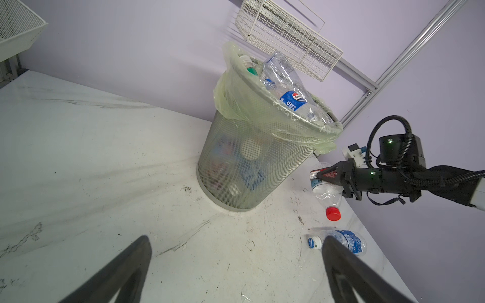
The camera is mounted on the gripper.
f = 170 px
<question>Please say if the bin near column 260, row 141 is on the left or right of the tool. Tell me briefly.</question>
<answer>Hmm, right.</answer>
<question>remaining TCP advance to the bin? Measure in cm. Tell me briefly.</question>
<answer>21.5 centimeters ahead.</answer>
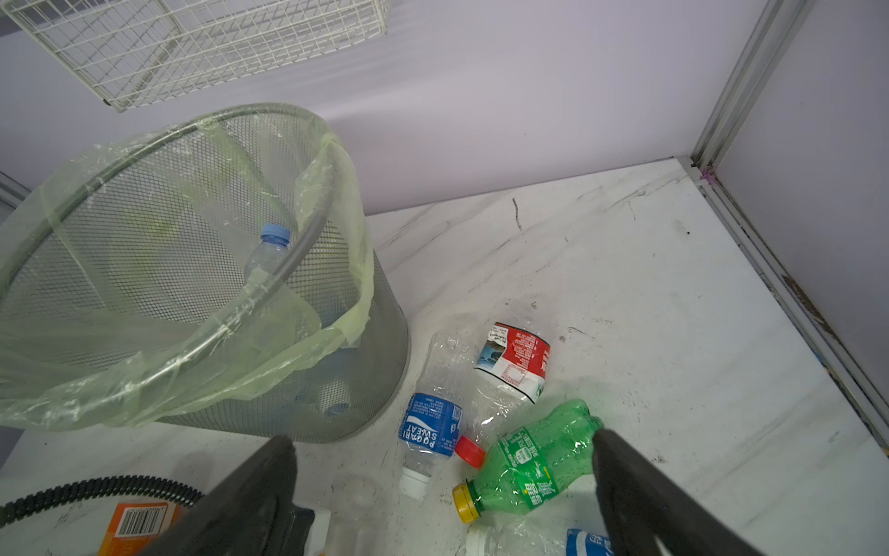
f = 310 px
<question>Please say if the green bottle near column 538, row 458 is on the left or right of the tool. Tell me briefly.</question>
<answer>Hmm, right.</answer>
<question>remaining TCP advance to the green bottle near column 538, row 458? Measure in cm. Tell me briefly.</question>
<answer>12.7 centimeters ahead.</answer>
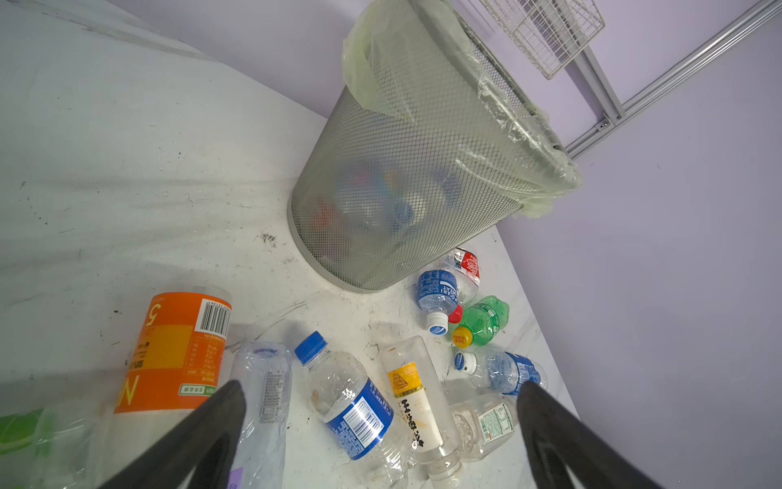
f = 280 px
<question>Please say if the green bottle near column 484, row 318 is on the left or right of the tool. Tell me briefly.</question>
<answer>Hmm, right.</answer>
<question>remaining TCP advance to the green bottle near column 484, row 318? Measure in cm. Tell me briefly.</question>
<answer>30.3 centimeters ahead.</answer>
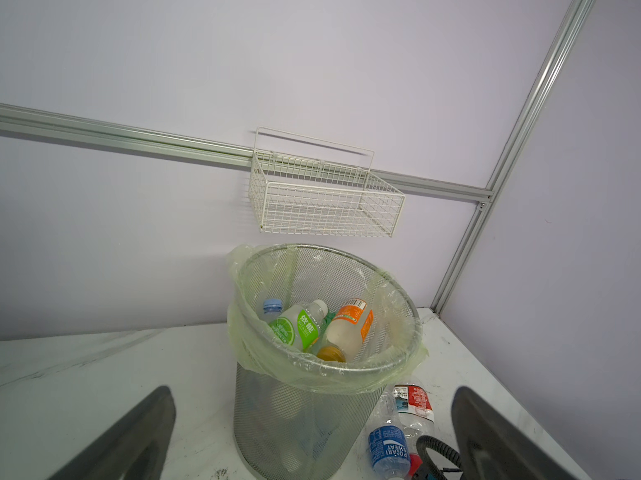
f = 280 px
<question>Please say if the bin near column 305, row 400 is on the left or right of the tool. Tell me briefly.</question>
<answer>Hmm, left.</answer>
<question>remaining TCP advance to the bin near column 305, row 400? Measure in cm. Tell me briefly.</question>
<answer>15.7 centimeters ahead.</answer>
